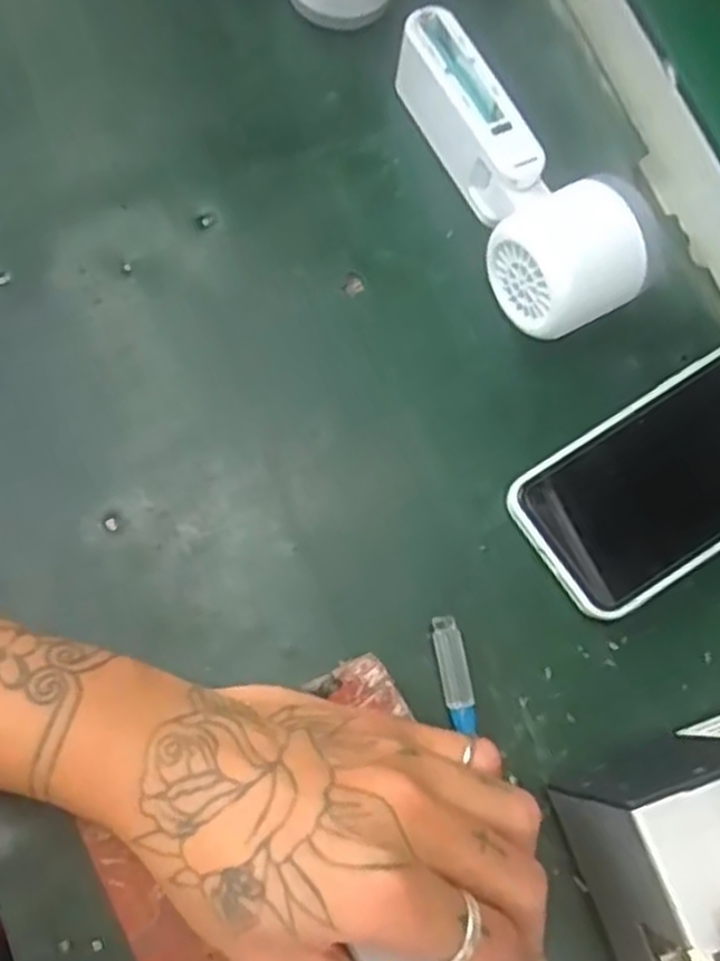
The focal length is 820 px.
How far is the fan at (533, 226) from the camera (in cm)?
37.9
